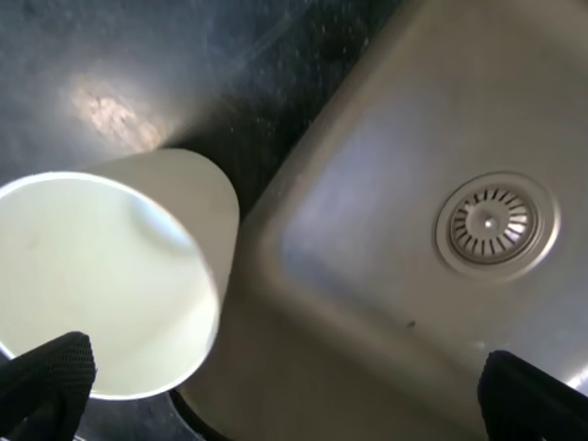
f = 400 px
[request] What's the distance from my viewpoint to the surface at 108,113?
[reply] 17.8 cm
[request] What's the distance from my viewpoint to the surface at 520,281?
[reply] 20.1 cm
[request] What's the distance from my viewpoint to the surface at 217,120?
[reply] 17.7 cm
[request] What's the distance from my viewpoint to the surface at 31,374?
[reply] 7.5 cm
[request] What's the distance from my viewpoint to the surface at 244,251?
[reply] 19.9 cm
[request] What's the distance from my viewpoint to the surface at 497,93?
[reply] 17.1 cm
